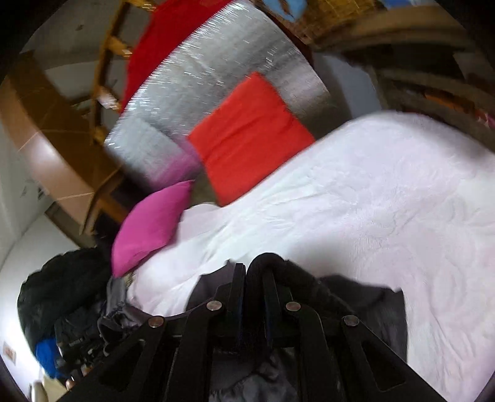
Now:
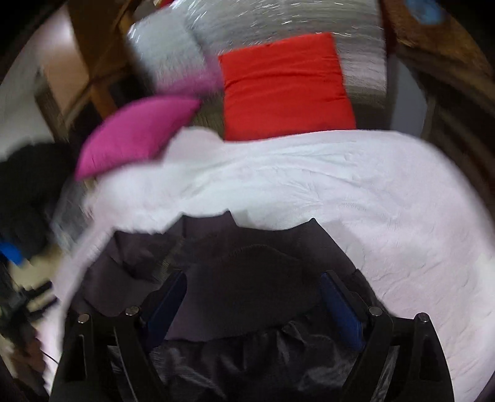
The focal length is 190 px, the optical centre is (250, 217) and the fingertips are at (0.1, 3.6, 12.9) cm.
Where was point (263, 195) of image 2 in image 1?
[254, 238]
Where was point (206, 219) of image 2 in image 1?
[216, 271]
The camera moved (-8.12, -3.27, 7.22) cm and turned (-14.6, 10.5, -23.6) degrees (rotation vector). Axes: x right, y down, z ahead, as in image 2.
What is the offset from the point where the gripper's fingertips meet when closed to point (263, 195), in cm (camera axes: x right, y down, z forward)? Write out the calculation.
Same point in image 1: (254, 238)
Lens distortion: small
Corrected for the turn = (254, 238) rotated by (14.6, -10.5, 23.6) degrees = (221, 183)
Disparity in x = 221 - 263 = -42 px
Pixels from centre = 221 - 250 = -29 px
Depth = (focal length * move right - pixels from centre * move ahead) / disparity = (190 * (-8.12) - (-29) * 7.22) / (-42) = (-1542.8 - (-209.38)) / (-42) = -1333.42 / (-42) = 31.7 cm
Right of the camera = (x - centre x) * depth / focal length = (263 - 250) * 31.7 / 190 = 2.2 cm
Down from the camera = (y - centre y) * depth / focal length = (195 - 217) * 31.7 / 190 = -3.7 cm
Offset = (right, down, depth) - fingertips = (2.2, -3.7, 31.7) - (0.1, 3.6, 12.9) = (2.1, -7.3, 18.8) cm
Between the fingers? no
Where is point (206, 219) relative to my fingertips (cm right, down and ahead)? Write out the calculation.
Same point in image 1: (216, 271)
Lens distortion: too large to triangulate
Depth by eye ≈ 28.7 cm
Right of the camera = (x - centre x) * depth / focal length = (206 - 250) * 28.7 / 190 = -6.6 cm
Down from the camera = (y - centre y) * depth / focal length = (219 - 217) * 28.7 / 190 = 0.3 cm
Offset = (right, down, depth) - fingertips = (-6.6, 0.3, 28.7) - (0.1, 3.6, 12.9) = (-6.7, -3.3, 15.8) cm
Between the fingers? no
